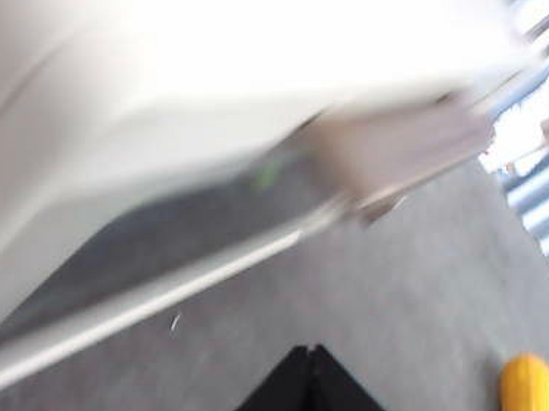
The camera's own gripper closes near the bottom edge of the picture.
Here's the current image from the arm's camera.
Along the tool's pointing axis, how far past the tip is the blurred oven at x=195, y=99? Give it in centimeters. 0.9 cm.
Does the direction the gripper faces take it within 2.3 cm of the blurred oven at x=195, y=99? No.
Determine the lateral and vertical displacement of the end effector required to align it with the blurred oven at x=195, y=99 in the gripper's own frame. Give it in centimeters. 2.0 cm left, then 5.3 cm up.
